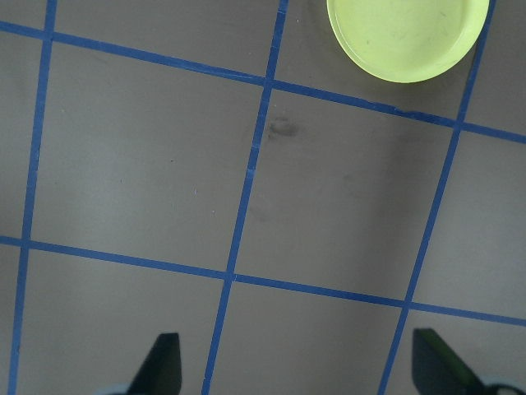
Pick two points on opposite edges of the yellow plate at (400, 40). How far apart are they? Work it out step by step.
Physical span ≈ 15.6 cm
Opposite edges: (339, 41), (474, 41)
Apparent span = 474 - 339 = 135 px
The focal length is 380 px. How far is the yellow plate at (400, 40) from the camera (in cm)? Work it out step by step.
Depth = focal length · physical span / apparent span = 380 · 15.6 / 135 = 43.9 cm
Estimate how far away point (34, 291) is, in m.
0.462
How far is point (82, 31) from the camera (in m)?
0.409
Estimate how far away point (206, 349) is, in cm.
49.5
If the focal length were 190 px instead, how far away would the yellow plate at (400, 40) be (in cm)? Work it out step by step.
Depth = focal length · physical span / apparent span = 190 · 15.6 / 135 = 22.0 cm
